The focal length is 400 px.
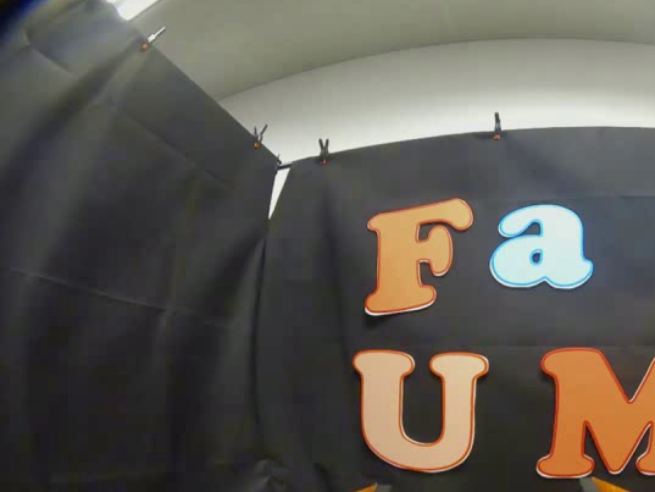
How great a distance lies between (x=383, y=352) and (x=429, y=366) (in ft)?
0.360

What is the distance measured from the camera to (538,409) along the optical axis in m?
0.552

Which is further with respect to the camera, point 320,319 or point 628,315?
point 320,319

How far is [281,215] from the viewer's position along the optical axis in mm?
1097

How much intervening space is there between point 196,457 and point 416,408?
0.495 m

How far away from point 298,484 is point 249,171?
3.082ft

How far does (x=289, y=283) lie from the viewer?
98.2 centimetres

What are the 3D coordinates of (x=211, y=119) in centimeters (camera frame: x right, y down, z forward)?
(-34.9, -39.6, 100.6)

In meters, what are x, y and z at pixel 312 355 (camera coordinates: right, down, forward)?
(-0.043, 0.280, 0.874)

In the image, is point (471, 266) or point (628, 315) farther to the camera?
point (471, 266)

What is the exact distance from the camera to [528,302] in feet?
2.123

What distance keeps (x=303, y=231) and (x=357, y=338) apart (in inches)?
14.22

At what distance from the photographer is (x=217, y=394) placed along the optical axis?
813 mm

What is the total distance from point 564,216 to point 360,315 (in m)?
0.498

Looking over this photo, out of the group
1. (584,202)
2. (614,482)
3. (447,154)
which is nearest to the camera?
(614,482)

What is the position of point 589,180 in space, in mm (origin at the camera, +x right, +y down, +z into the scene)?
(534, -184, 684)

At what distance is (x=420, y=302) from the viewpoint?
30.65 inches

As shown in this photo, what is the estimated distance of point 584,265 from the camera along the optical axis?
0.612 m

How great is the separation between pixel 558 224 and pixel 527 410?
0.427 m

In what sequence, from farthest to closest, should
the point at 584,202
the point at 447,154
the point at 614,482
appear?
1. the point at 447,154
2. the point at 584,202
3. the point at 614,482

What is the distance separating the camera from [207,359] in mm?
831

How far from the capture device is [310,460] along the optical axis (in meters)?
0.791
